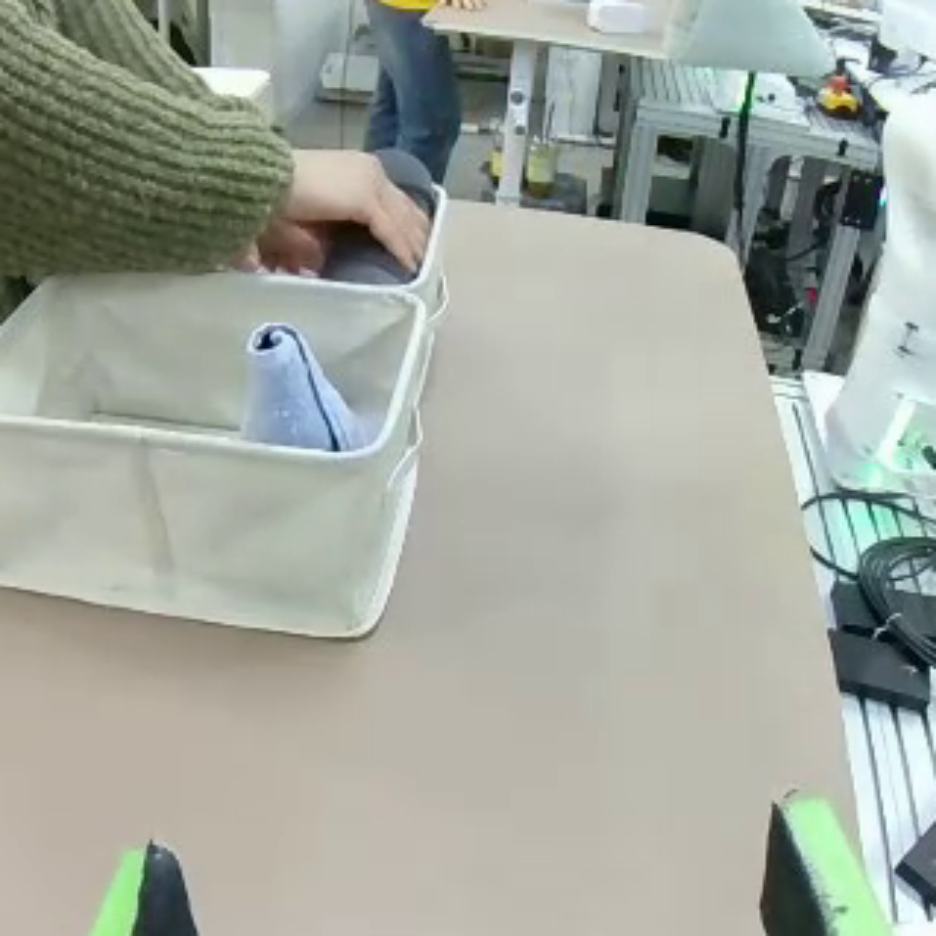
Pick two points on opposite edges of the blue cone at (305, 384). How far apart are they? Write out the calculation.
Real size ~ 5.7 cm
Edges: (301, 446), (308, 347)
Apparent size = sqrt((308 - 301)**2 + (446 - 347)**2) = 99 px
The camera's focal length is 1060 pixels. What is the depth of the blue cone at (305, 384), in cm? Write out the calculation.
Distance from the camera = focal length * real size / apparent size = 1060 * 5.7 / 99 = 61.0 cm
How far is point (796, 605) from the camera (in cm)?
71.0
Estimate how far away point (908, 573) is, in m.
0.953
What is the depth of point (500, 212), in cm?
121.8
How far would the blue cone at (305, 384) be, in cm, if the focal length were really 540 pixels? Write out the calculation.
Distance from the camera = focal length * real size / apparent size = 540 * 5.7 / 99 = 31.1 cm
